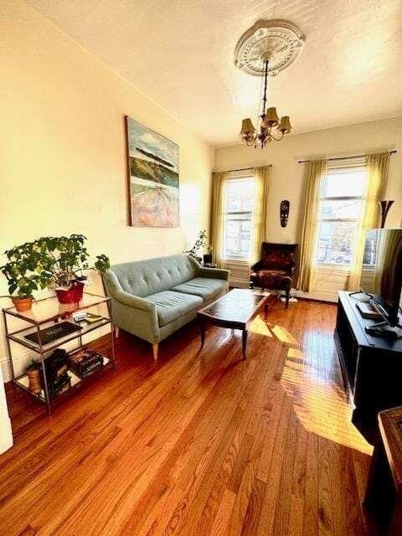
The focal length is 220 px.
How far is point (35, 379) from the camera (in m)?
1.687
